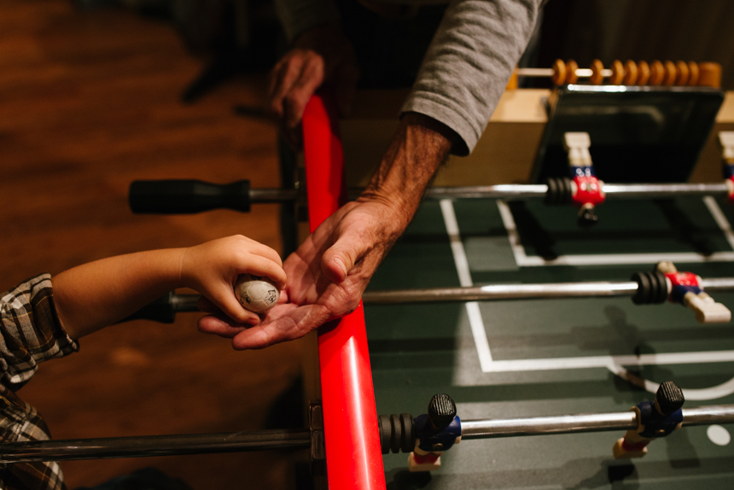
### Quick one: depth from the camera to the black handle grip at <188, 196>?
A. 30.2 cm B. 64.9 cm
B. 64.9 cm

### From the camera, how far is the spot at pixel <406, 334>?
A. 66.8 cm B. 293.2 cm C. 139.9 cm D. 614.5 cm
A. 66.8 cm

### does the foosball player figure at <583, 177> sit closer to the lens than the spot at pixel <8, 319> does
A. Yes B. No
B. No

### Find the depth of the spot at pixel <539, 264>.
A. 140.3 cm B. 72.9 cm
B. 72.9 cm

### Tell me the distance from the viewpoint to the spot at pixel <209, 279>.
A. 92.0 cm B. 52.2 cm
B. 52.2 cm

